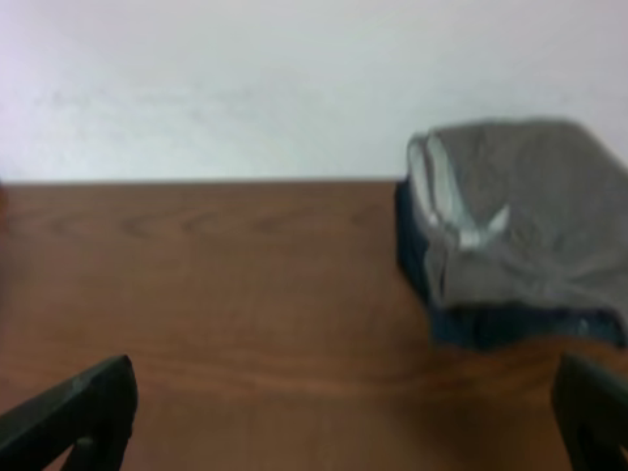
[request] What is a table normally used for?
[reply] Putting things on
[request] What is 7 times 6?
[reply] 42
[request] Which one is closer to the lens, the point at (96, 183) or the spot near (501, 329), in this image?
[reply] The spot near (501, 329).
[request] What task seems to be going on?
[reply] Handling or folding cloth items
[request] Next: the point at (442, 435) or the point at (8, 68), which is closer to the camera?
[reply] The point at (442, 435).
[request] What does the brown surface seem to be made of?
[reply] It seems to be made of wood.
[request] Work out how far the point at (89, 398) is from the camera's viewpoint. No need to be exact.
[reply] 8 cm.
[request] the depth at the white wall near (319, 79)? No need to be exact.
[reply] 55 cm.
